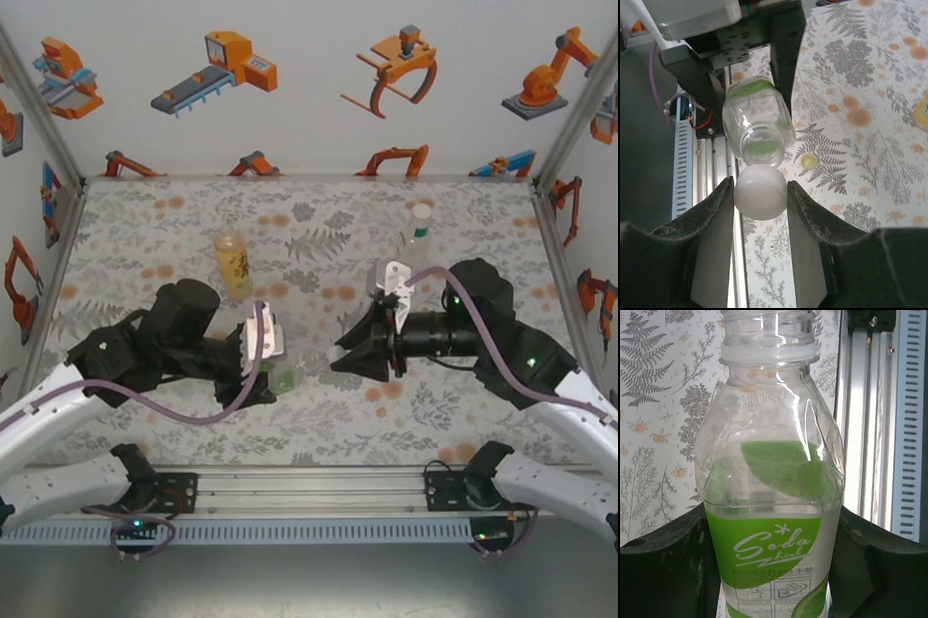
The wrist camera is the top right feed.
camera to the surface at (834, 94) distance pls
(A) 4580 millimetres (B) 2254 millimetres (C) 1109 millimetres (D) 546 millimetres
D
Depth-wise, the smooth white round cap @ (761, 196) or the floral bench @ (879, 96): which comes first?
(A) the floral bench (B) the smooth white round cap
B
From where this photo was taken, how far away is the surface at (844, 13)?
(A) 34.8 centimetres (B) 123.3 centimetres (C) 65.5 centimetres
C
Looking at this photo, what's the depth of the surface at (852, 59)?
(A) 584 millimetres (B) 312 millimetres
A
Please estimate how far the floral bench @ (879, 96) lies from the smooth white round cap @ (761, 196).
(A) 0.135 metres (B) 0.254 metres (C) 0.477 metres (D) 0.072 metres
C
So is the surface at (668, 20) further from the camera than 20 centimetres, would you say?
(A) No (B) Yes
A
